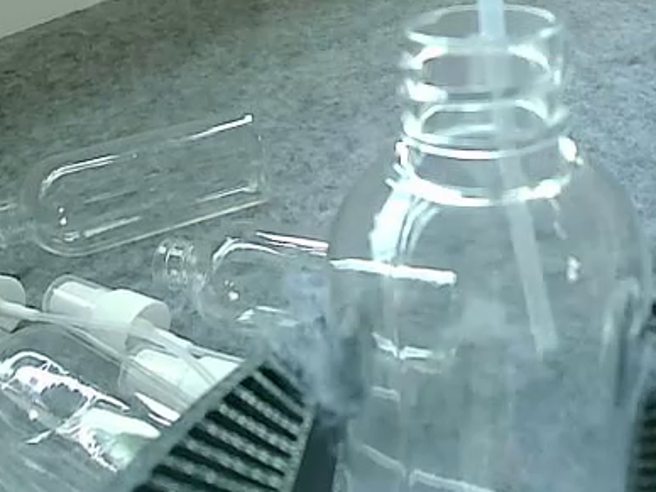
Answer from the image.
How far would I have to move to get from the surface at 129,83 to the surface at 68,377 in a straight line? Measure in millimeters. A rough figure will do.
roughly 206mm

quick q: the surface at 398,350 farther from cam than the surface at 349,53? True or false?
false

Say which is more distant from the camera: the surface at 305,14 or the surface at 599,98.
The farther one is the surface at 305,14.

